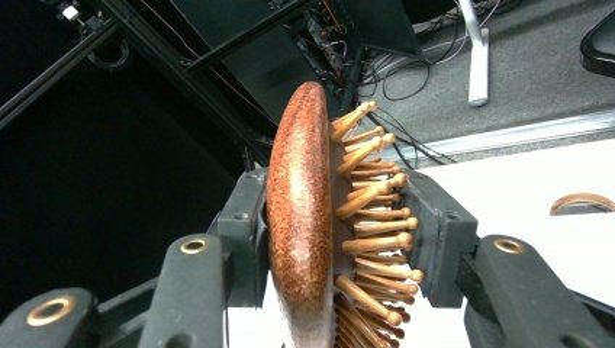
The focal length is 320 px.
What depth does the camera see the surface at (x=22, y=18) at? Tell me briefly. About 38.1 inches.
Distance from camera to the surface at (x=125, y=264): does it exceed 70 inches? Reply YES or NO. NO
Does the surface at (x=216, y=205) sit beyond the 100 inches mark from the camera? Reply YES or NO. NO
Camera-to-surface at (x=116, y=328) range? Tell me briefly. Roughly 2.5 inches from the viewpoint.
